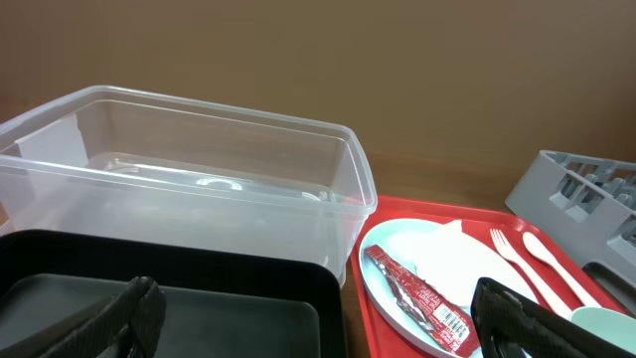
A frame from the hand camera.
From which side should air be blown at the plate at (444, 245) to move it toward the photo's middle, right or left?
[1] left
[2] right
[2] right
If the red wrapper were pushed to the left in the image, would it end up nearer the photo's centre?
[1] no
[2] yes
[2] yes
To push the plate at (444, 245) off the nearer of the photo's left and right edges, which side of it do I poke, left or right?
[1] left
[2] right
[1] left
